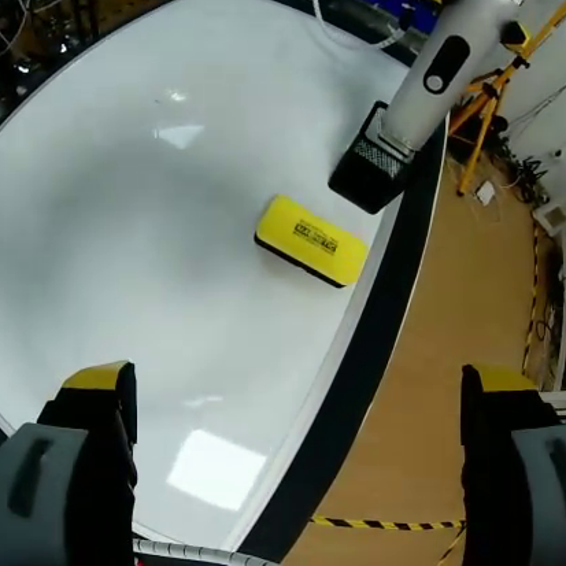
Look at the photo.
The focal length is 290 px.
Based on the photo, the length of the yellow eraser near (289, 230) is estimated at 11.0 centimetres.
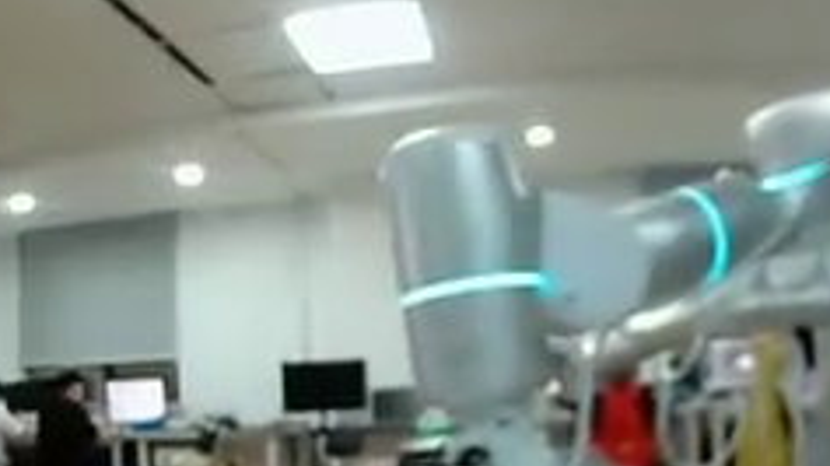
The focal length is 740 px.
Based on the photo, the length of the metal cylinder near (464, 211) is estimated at 18.9 centimetres.
